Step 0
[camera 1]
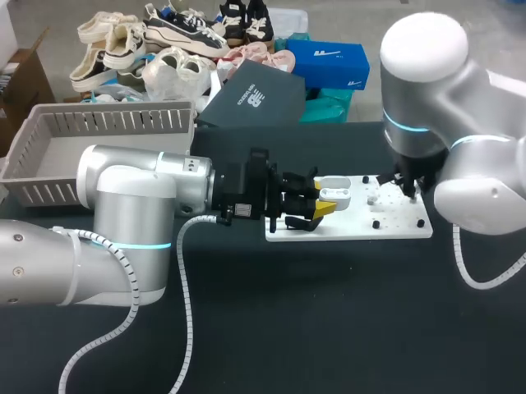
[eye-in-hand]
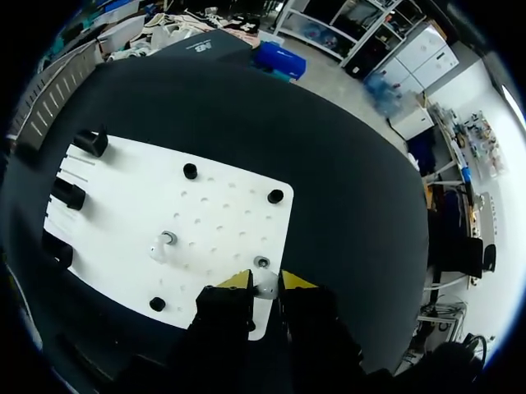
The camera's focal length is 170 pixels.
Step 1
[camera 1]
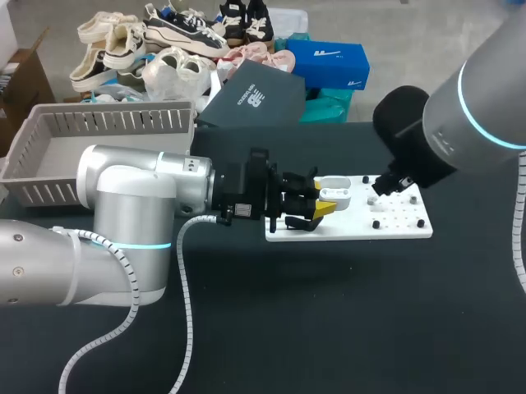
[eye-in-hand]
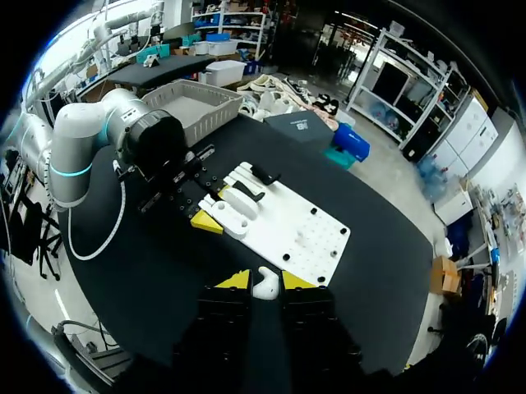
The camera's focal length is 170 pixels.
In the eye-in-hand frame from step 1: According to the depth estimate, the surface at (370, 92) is 1982 mm from the camera.
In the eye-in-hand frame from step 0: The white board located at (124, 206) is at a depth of 120 mm.
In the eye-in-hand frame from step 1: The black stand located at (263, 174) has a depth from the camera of 369 mm.
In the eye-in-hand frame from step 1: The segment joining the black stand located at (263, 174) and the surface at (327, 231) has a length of 183 mm.
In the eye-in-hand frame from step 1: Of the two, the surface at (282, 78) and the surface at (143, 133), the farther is the surface at (282, 78).
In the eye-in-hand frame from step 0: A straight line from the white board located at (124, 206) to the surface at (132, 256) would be 46 mm long.
